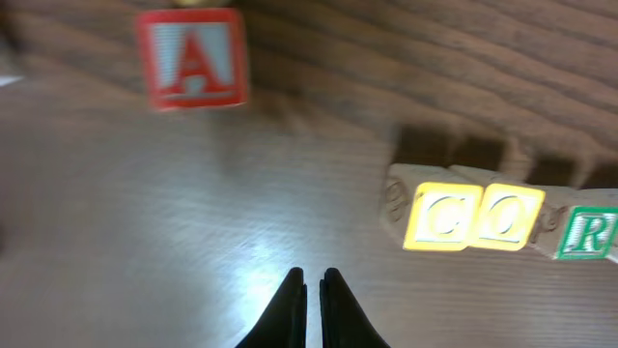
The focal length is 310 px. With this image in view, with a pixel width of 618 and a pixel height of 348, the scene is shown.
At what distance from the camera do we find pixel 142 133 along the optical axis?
132 millimetres

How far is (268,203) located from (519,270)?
0.157 meters

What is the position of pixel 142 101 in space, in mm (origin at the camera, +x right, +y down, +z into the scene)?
(-69, -30, 128)

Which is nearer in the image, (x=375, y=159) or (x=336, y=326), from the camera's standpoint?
(x=336, y=326)

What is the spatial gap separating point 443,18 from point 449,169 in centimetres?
7.0

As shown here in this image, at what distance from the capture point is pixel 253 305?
0.539ft

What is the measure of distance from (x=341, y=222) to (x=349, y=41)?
0.085 meters

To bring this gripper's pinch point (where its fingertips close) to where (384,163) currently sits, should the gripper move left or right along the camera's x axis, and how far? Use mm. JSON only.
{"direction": "right", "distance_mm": 37}

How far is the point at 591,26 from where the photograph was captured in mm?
151

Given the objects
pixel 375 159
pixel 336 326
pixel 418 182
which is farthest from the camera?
pixel 375 159

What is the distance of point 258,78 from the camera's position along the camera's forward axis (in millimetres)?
133

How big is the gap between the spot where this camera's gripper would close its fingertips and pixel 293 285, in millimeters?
16

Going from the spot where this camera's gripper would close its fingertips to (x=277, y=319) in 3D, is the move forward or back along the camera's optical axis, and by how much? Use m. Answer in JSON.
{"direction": "back", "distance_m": 0.029}

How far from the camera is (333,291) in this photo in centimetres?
7.8

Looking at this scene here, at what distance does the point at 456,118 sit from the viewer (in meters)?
0.153

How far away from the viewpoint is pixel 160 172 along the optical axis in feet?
0.451

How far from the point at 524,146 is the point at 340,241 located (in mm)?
109

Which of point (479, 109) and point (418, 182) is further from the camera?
point (479, 109)

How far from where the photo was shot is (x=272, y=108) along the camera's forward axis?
13.7 cm

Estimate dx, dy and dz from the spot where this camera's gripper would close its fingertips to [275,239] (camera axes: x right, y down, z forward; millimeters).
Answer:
(-17, -2, 60)

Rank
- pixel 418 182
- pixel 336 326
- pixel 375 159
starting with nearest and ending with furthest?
pixel 336 326, pixel 418 182, pixel 375 159

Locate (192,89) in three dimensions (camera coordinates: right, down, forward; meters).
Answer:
(-0.039, -0.028, 0.102)

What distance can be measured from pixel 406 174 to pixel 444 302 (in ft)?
0.312

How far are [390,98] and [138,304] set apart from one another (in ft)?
0.517

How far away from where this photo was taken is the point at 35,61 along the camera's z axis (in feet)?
0.388

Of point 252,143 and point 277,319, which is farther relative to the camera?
point 252,143

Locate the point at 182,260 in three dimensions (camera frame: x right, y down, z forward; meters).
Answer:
(-0.062, 0.041, 0.151)
